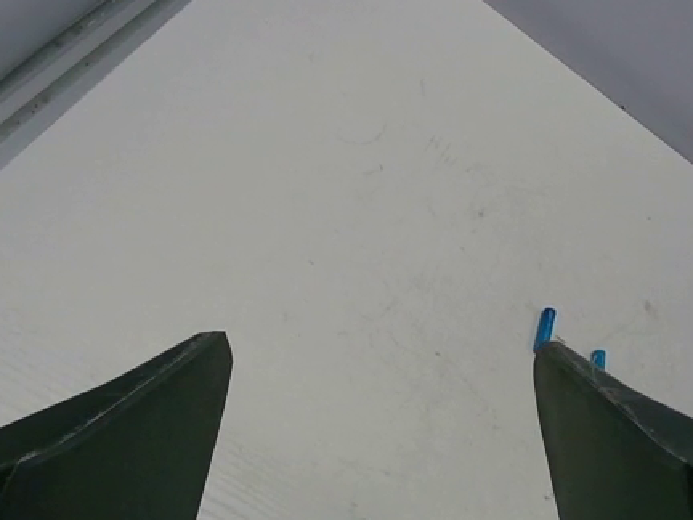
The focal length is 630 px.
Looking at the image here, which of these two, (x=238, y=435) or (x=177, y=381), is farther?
(x=238, y=435)

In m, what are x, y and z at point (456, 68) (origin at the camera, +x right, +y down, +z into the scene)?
(0.107, -0.186, 0.611)

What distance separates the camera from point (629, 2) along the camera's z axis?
26.11 inches

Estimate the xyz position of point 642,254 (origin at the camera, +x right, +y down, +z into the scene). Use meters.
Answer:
(0.292, -0.006, 0.598)

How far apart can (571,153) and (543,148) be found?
0.04m

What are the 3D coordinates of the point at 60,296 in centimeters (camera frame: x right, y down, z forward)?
(-15.8, 2.0, 36.1)

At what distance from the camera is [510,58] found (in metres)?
0.66

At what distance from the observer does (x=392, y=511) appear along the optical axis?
377 millimetres

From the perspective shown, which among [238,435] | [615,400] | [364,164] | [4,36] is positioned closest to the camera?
[615,400]

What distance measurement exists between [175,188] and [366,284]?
0.469 ft

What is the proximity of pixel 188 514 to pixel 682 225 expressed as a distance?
2.176 feet

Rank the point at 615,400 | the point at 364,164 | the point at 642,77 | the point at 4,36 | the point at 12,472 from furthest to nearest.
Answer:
1. the point at 642,77
2. the point at 364,164
3. the point at 4,36
4. the point at 615,400
5. the point at 12,472

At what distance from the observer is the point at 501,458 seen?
0.42 meters

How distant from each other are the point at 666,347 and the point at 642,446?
21.04 inches

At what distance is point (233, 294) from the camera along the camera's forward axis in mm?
404

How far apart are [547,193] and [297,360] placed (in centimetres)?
31.1

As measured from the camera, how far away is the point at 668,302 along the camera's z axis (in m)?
0.58

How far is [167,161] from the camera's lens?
431 millimetres

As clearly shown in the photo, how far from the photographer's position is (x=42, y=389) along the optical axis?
1.099 ft

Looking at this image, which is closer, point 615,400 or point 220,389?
point 615,400

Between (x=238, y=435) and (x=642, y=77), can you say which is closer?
(x=238, y=435)

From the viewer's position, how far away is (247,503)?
34.7 centimetres
